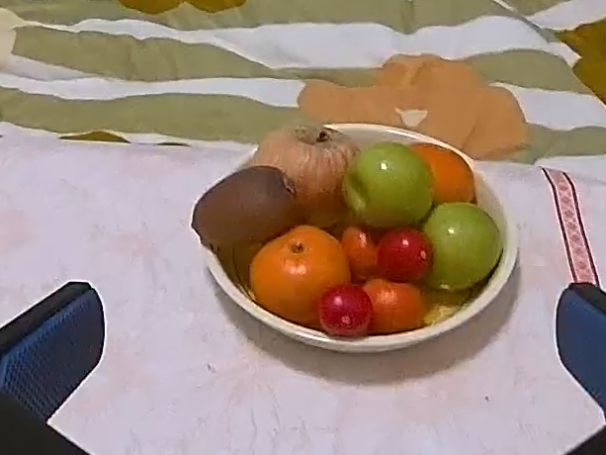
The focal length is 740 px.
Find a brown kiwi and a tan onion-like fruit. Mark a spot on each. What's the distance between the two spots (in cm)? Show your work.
Brown kiwi: at (250, 206), depth ≈ 41.5 cm
Tan onion-like fruit: at (315, 156), depth ≈ 45.1 cm
Offset in the image plane ≈ 4.5 cm
Depth offset = 45.1 - 41.5 = 3.6 cm
Distance = √(offset in the image plane² + depth offset²) = √(4.5² + 3.6²) = 5.8 cm
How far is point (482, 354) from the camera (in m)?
0.411
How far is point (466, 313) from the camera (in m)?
0.392
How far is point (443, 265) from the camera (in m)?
0.417
